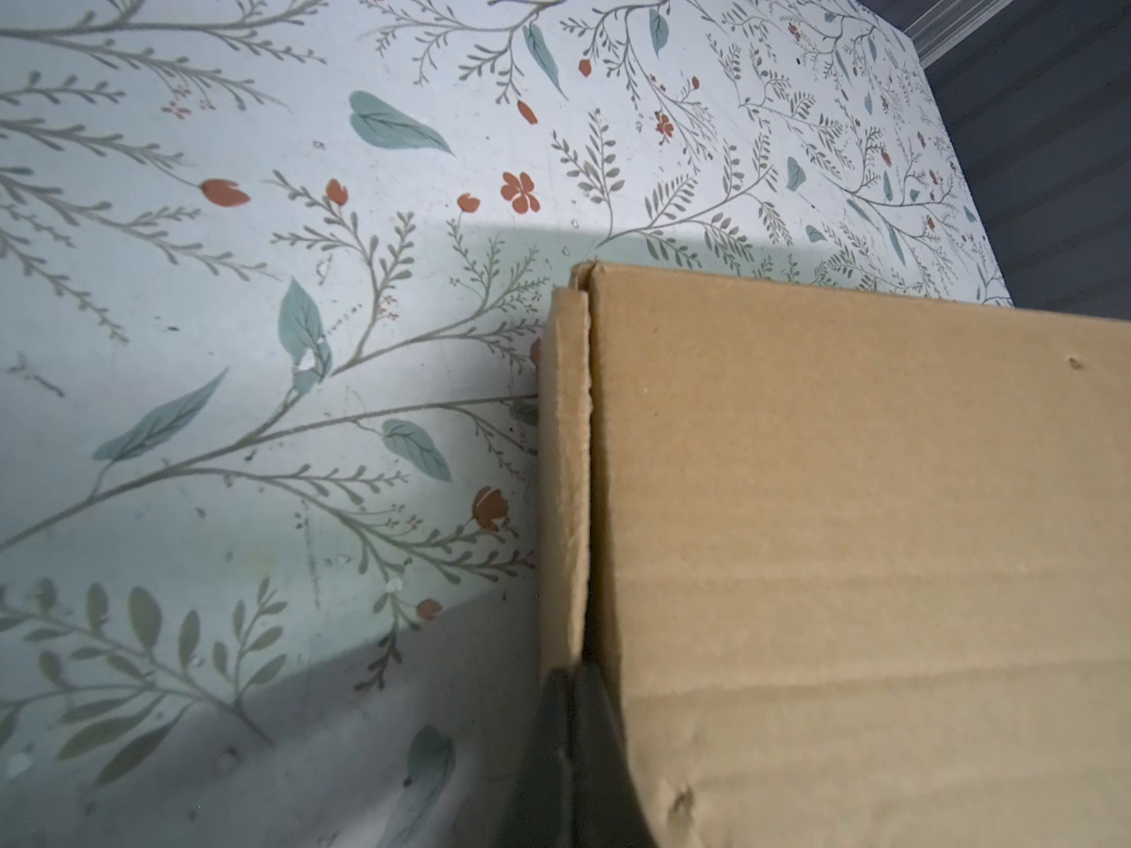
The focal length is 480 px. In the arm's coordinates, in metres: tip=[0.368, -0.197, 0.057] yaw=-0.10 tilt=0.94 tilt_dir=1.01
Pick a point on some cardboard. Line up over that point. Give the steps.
Cardboard: pixel (916, 507)
Spot straight below the gripper: (481, 674)
Gap right in the image ≈ 0.095 m
Gap up in the image ≈ 0.040 m
Image right, in the arm's axes = (cos(yaw), sin(yaw)) = (cos(-0.10), sin(-0.10)) = (0.995, -0.100)
Image up, in the arm's axes = (-sin(yaw), cos(yaw)) = (0.100, 0.995)
Move = gap right * image right + gap up * image up = 0.095 * (0.995, -0.100) + 0.040 * (0.100, 0.995) = (0.099, 0.030) m
New position = tip + move = (0.368, -0.197) + (0.099, 0.030) = (0.467, -0.167) m
Length of the move = sqrt(0.099^2 + 0.030^2) = 0.103 m
Already lined up (within 0.02 m)? 0.103 >= 0.02, so no
